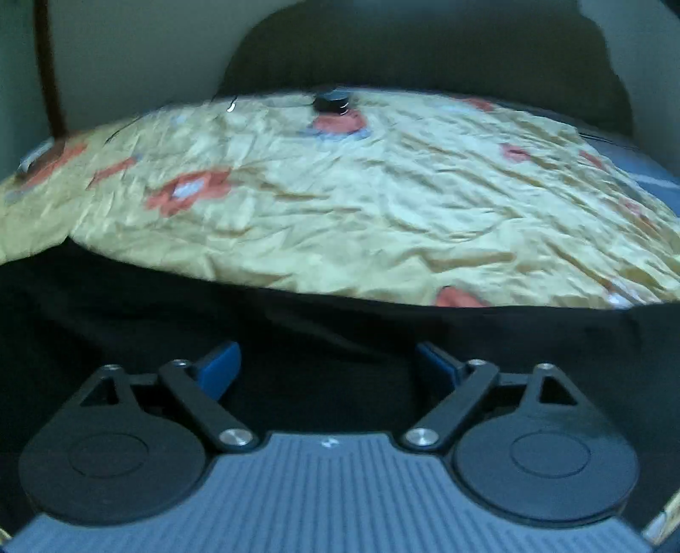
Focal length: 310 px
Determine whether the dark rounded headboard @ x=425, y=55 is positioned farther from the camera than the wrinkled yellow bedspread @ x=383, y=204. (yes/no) yes
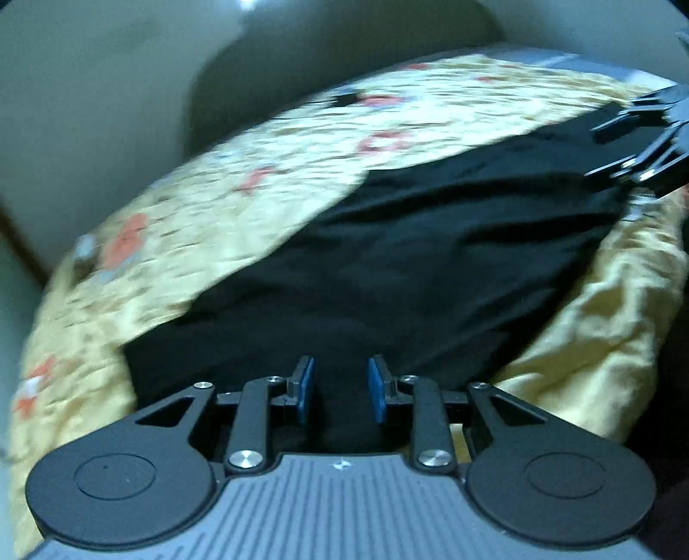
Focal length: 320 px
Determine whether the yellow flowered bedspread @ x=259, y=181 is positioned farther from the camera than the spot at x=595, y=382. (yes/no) yes
